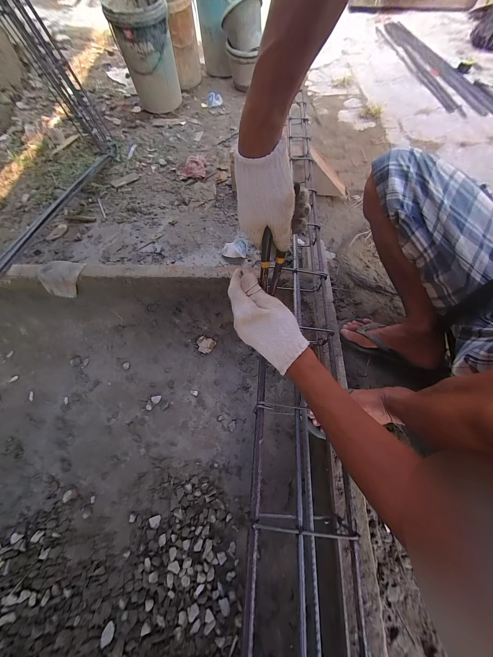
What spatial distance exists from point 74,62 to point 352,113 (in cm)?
178.1

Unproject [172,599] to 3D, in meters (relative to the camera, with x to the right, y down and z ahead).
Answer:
(-0.172, 0.632, 0.490)

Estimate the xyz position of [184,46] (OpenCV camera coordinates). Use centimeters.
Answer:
(-33.7, -154.3, 114.8)

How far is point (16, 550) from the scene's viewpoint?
52.5 cm

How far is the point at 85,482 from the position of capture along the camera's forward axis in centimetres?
59.6

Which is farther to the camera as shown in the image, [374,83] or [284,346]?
[374,83]

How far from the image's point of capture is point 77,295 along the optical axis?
0.665 m

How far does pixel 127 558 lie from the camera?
527 millimetres

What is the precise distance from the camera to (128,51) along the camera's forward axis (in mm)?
998

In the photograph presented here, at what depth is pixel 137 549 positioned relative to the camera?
1.751 feet

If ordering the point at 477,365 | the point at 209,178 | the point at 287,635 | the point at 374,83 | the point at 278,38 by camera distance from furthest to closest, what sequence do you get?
the point at 374,83 > the point at 209,178 > the point at 287,635 > the point at 477,365 > the point at 278,38

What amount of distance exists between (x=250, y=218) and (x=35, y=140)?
1.623 metres

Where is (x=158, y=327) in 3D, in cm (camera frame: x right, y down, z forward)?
(-30.8, -0.2, 73.6)

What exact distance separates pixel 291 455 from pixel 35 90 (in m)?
2.355

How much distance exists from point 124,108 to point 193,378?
1.672 meters

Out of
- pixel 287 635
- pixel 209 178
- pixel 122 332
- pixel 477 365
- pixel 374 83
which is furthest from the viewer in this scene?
pixel 374 83

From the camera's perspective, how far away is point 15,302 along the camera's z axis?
0.691 metres

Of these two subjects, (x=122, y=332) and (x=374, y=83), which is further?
(x=374, y=83)

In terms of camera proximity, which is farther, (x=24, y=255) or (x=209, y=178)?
(x=209, y=178)

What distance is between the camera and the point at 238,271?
0.340 meters

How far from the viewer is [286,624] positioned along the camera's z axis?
43.4cm

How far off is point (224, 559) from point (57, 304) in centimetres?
87.7

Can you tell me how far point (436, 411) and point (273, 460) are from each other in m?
0.447
